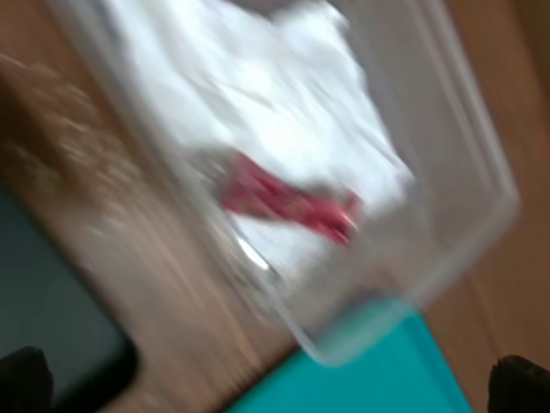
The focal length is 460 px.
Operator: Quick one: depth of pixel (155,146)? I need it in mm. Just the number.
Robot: 329
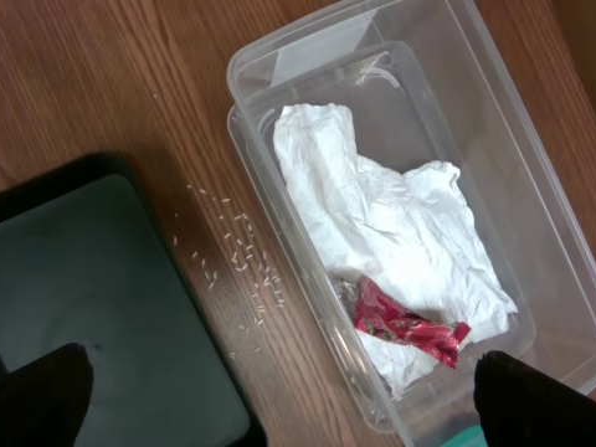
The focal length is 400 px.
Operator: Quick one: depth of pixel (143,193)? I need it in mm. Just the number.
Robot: 337
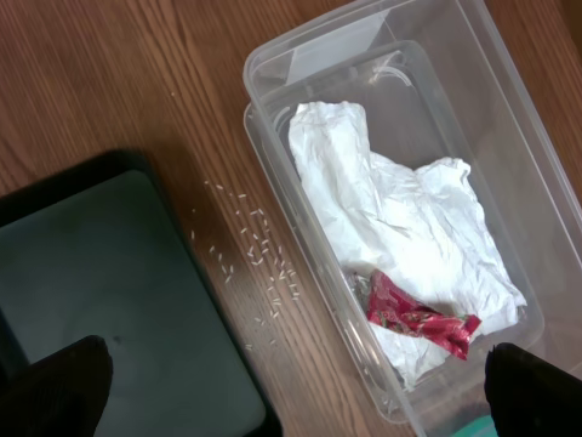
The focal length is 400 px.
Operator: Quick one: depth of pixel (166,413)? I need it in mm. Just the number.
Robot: 335
